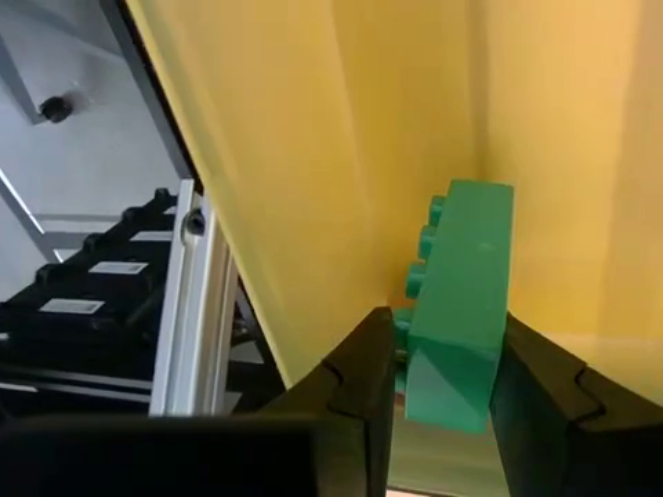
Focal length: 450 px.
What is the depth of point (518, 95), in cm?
13.1
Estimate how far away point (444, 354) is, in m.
0.089
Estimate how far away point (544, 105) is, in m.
0.131
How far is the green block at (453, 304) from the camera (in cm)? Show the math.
Physical size ≈ 1.9 cm
Opposite edges: (416, 302), (505, 309)
Apparent size = √((505 − 416)² + (309 − 302)²) = 89 px
Depth = focal length × physical size / apparent size = 450 × 1.9 / 89 = 9.6 cm
